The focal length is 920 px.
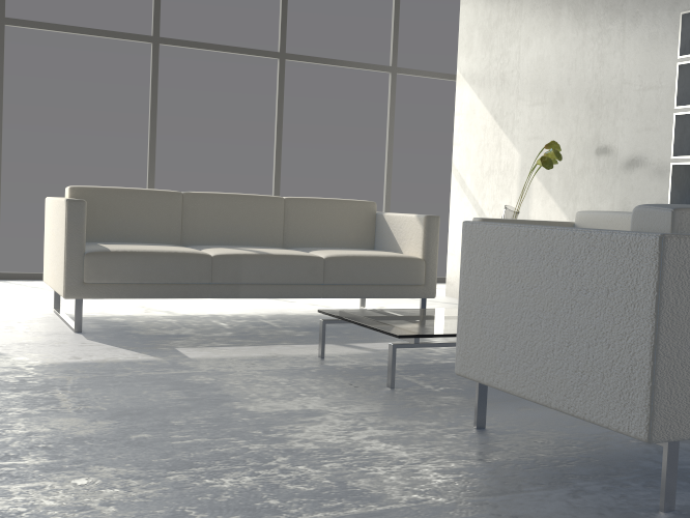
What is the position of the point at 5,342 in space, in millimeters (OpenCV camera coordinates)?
(-1374, 339, 3816)

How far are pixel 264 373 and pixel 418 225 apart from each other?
5.84ft

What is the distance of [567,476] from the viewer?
2171 millimetres

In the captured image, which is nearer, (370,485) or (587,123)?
(370,485)

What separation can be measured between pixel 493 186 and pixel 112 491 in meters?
4.49

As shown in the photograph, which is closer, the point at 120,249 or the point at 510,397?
the point at 510,397

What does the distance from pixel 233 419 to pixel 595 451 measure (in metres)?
1.01

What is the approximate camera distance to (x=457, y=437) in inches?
98.7

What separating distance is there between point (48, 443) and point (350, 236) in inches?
123

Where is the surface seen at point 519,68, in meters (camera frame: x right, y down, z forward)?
(1.12, -1.22, 5.83)

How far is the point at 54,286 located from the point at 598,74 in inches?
122

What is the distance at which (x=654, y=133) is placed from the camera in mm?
4697

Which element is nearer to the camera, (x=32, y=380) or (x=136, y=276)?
(x=32, y=380)

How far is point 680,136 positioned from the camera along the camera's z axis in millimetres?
4576

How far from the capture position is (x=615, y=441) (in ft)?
8.26

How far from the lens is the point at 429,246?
483cm

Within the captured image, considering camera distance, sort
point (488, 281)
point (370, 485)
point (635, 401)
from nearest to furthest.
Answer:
point (635, 401) < point (370, 485) < point (488, 281)

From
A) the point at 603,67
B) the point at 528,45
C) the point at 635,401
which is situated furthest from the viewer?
the point at 528,45

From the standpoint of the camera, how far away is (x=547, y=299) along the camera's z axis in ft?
7.21

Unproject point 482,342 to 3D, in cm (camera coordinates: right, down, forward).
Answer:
(37, 23, 246)

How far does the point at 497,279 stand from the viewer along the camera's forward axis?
2400 millimetres

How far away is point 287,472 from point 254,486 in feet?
0.42

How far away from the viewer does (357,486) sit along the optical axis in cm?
204
